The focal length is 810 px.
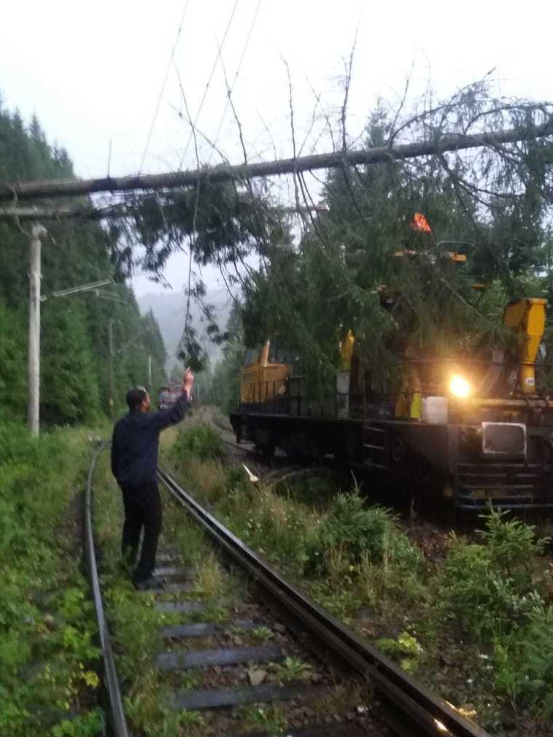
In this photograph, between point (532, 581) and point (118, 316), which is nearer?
point (532, 581)

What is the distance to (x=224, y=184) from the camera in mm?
9172

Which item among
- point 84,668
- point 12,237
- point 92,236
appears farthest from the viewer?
point 12,237

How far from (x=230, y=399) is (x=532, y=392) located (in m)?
14.1

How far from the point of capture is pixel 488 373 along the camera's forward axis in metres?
10.6

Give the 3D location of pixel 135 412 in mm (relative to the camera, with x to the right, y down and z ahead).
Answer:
(-1274, 398, 7354)

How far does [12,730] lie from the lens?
436 cm

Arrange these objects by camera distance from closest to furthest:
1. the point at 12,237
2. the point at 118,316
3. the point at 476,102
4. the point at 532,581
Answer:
the point at 532,581 < the point at 476,102 < the point at 12,237 < the point at 118,316

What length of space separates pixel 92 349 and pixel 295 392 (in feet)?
143

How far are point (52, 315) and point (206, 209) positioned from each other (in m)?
31.2

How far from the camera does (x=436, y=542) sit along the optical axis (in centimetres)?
914

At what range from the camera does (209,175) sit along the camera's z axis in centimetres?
901

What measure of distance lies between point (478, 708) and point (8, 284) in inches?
671

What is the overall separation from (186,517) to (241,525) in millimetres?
933

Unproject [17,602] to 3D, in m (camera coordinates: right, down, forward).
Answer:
(-1.98, 1.78, 6.25)

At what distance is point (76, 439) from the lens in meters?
30.4

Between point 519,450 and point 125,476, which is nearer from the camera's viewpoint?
point 125,476

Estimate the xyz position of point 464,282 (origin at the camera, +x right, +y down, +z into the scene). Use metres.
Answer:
(2.21, -1.02, 9.54)

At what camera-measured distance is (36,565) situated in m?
8.05

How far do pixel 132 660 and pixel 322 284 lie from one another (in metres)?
4.73

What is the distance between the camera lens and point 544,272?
17507mm

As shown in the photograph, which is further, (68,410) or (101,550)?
(68,410)

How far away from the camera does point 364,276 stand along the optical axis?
9062 millimetres
